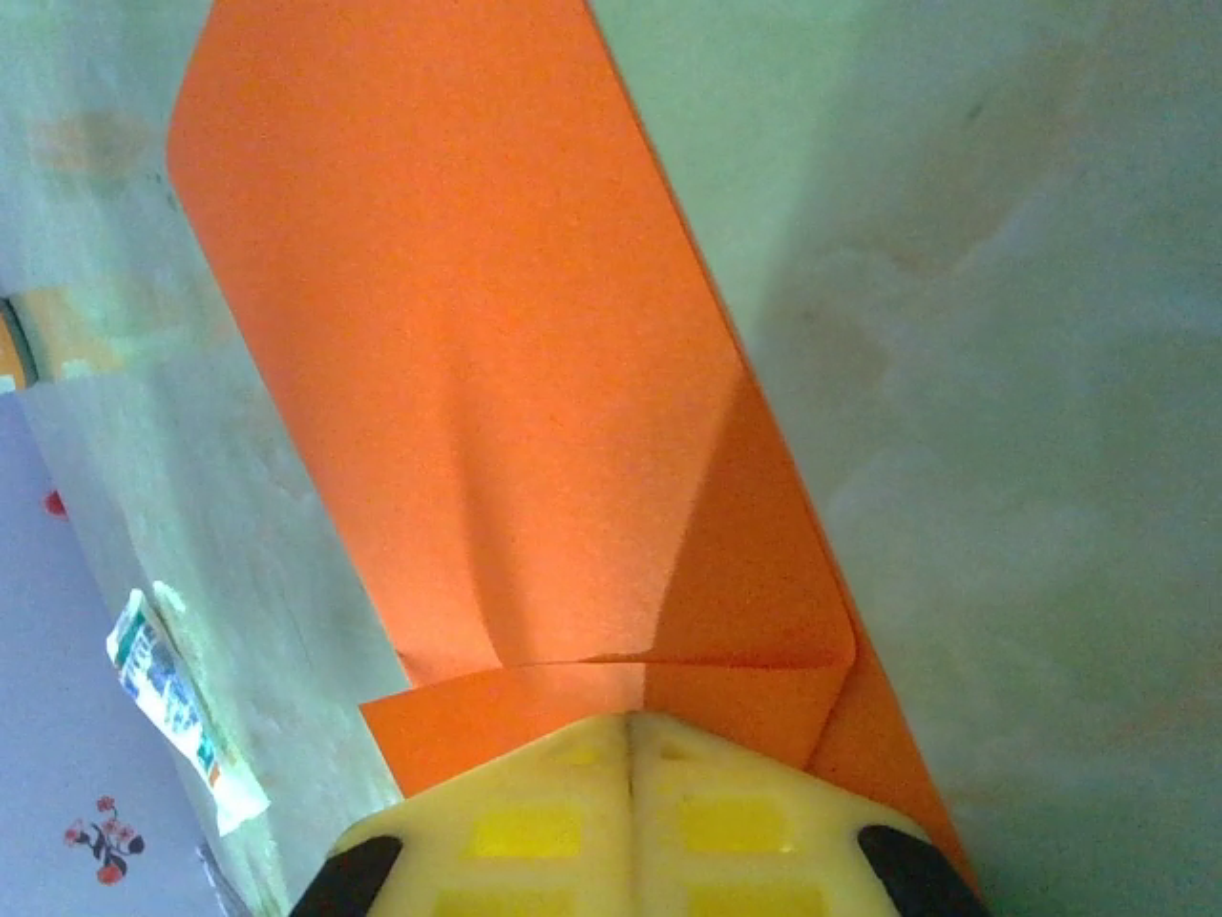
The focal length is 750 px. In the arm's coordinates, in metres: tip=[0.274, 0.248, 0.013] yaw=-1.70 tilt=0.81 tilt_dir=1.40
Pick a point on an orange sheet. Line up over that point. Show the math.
Orange sheet: pixel (422, 186)
Going straight down, the gripper lands at: (643, 741)
Offset right in the image ≈ -0.035 m
Offset up in the image ≈ 0.066 m
Image right, in the arm's axes = (cos(yaw), sin(yaw)) = (cos(-1.70), sin(-1.70)) = (-0.129, -0.992)
Image up, in the arm's axes = (-sin(yaw), cos(yaw)) = (0.992, -0.129)
Move = offset right * image right + offset up * image up = -0.035 * (-0.129, -0.992) + 0.066 * (0.992, -0.129) = (0.070, 0.026) m
Target = tip + move = (0.274, 0.248) + (0.070, 0.026) = (0.344, 0.274) m
Length of the move = sqrt(0.070^2 + 0.026^2) = 0.075 m
Lined up to begin with (within 0.02 m)? 0.075 >= 0.02, so no
